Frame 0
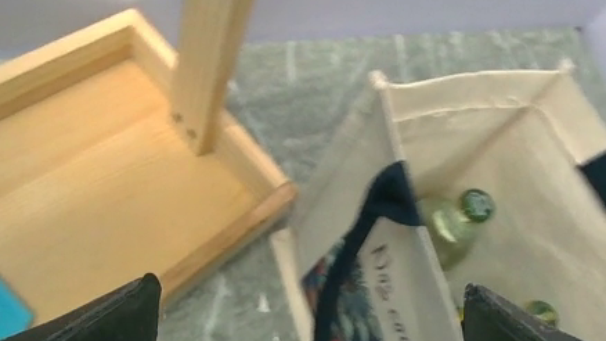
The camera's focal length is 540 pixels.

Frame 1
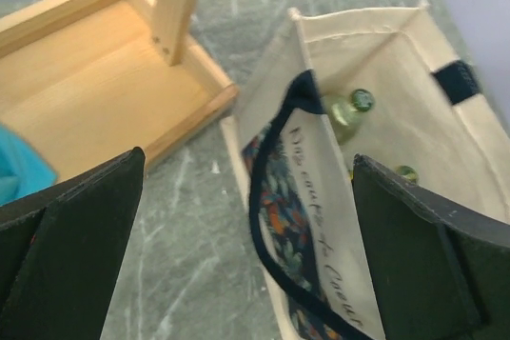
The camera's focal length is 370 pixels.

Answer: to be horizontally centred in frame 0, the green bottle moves left.
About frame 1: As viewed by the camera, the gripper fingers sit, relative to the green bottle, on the left.
